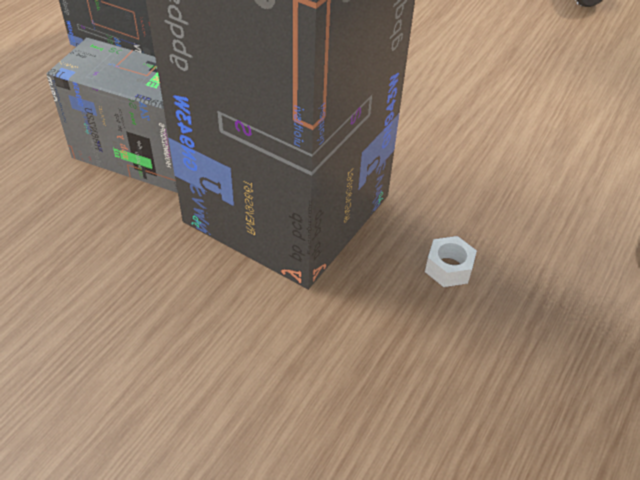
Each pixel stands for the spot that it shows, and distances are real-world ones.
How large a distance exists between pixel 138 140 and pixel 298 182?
0.335 feet

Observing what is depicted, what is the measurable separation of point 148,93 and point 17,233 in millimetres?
89

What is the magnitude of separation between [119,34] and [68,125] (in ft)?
0.27

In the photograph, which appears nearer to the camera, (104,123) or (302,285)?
(302,285)

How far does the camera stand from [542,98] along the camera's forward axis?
411mm

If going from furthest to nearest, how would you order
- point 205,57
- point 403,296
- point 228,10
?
point 403,296
point 205,57
point 228,10

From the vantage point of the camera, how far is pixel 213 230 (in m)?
0.33

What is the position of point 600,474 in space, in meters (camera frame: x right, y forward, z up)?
(0.102, 0.264, -0.085)

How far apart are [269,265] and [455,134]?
0.13 m

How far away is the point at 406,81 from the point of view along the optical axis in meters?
0.42

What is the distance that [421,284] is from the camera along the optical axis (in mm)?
320

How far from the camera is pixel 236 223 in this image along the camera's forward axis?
31.4cm

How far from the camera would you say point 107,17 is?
15.74 inches

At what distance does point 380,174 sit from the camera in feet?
1.08

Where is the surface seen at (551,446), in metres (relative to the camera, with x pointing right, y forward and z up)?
(0.086, 0.271, -0.077)

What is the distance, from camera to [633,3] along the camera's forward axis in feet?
1.58

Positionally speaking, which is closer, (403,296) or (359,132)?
(359,132)
